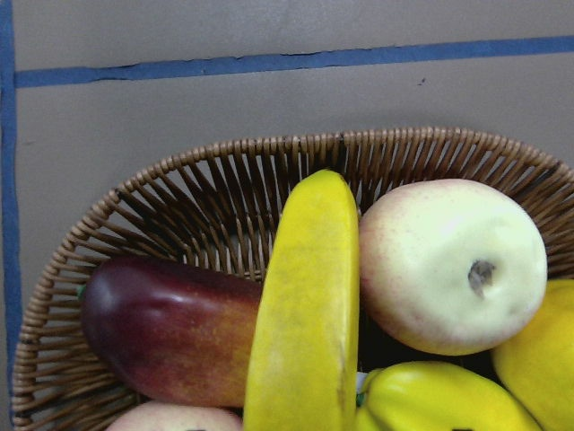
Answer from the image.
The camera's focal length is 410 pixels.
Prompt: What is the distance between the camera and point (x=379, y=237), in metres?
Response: The depth is 0.175 metres.

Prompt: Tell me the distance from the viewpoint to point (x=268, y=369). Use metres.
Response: Roughly 0.145 metres.

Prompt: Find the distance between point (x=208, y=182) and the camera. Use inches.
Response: Somewhere near 8.2 inches.

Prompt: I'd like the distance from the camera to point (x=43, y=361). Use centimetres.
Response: About 19.5 centimetres.

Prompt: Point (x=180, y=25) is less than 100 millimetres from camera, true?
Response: no

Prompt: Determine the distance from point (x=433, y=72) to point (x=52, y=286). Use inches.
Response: Looks like 9.2 inches.

